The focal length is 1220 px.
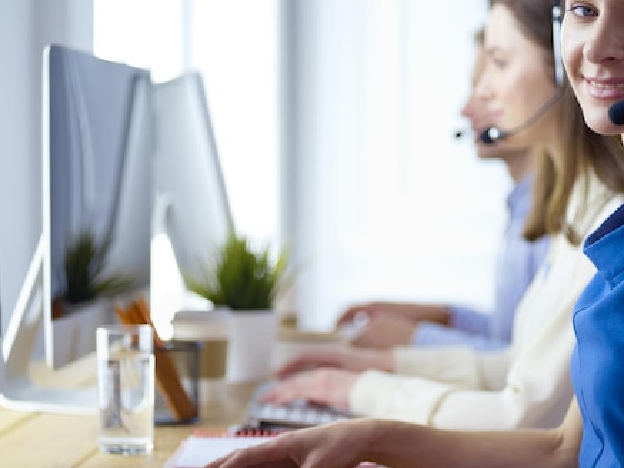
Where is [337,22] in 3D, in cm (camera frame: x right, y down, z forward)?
(9, -77, 439)

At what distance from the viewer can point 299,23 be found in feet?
14.4

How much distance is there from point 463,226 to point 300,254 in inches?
23.7

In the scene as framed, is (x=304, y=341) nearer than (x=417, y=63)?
Yes

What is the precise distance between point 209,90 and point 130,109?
186 centimetres

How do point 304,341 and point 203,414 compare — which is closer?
point 203,414

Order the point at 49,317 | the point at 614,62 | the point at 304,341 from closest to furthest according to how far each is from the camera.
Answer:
1. the point at 614,62
2. the point at 49,317
3. the point at 304,341

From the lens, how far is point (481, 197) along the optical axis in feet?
14.5

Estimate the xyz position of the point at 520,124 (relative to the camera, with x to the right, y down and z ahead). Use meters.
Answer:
(0.38, -0.20, 2.23)

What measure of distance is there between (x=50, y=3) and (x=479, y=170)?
8.08 feet

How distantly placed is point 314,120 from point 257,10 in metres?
0.53

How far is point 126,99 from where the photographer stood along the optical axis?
6.53 ft

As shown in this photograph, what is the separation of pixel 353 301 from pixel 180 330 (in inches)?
98.7

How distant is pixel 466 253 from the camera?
441cm

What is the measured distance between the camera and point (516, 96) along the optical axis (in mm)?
2208

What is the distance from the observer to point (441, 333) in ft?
7.98

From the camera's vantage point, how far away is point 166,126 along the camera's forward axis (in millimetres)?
2249

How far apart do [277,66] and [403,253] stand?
84 centimetres

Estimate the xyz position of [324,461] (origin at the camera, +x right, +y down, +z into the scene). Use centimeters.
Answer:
(1, 24, 131)

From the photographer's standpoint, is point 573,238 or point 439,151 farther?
point 439,151

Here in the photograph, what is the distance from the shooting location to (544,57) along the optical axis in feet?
7.09

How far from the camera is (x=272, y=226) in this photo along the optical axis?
4.13 meters

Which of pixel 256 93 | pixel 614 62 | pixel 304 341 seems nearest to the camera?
pixel 614 62
